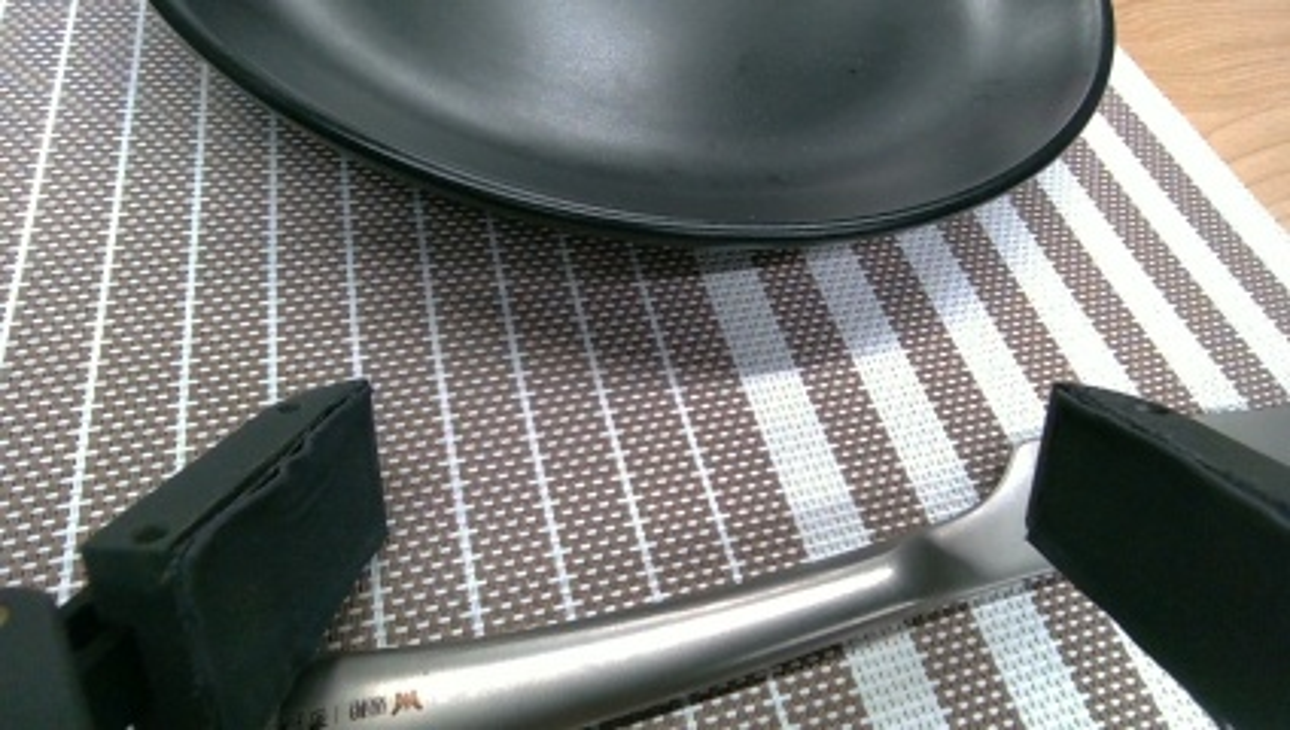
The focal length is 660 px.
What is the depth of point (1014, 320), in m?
0.133
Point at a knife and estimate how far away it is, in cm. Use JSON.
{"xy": [686, 640], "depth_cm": 9.0}
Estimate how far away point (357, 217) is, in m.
0.123
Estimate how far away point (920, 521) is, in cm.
10.9
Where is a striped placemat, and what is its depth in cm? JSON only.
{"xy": [582, 378], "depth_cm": 11.3}
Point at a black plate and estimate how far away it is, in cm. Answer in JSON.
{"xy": [655, 104], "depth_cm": 14.0}
